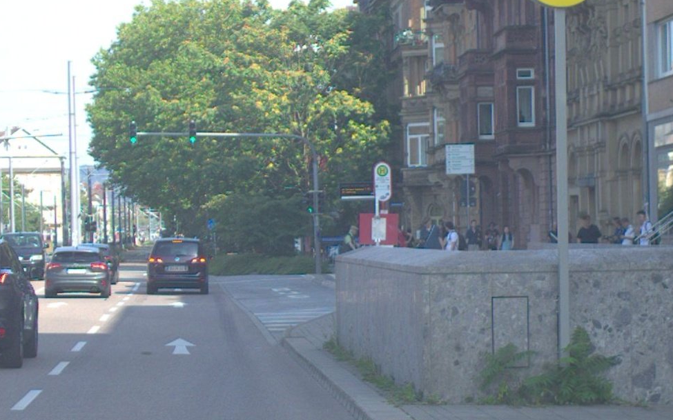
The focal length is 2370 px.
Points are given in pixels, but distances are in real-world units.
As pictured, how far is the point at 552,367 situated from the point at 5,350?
31.8 ft

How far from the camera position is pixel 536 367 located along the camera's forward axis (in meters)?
20.6

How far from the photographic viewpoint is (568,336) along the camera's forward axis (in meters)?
20.7

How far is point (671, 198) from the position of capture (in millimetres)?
66813

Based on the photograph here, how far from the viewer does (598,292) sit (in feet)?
67.9

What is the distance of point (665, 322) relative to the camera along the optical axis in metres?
20.8

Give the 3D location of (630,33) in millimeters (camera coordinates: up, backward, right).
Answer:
(5264, -71458, 8816)

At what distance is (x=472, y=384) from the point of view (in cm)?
2065

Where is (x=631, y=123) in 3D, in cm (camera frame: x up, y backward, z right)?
(259, -7128, 881)

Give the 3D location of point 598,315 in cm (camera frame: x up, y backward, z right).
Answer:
(-92, -2072, 229)

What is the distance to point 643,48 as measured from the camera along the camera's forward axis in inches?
2778

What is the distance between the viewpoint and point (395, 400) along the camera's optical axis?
2110 centimetres

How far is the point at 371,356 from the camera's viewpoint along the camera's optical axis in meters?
28.4

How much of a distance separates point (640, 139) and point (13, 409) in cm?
5122
